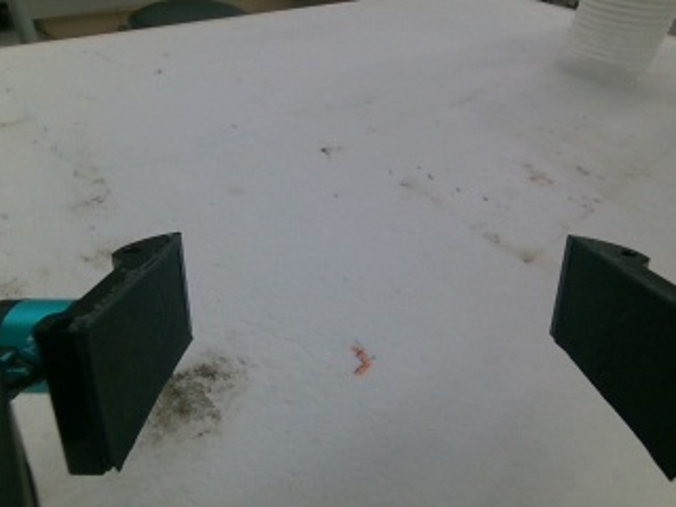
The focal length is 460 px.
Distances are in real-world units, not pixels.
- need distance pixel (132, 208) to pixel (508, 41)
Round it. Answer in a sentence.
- They're about 16 inches apart.
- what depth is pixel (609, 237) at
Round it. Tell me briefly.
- Looks like 9 inches.
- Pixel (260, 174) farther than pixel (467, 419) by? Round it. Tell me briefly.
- Something like 4 inches.
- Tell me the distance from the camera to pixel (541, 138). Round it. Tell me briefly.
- 12 inches, roughly.
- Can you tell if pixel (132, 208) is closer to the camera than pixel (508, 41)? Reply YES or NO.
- YES
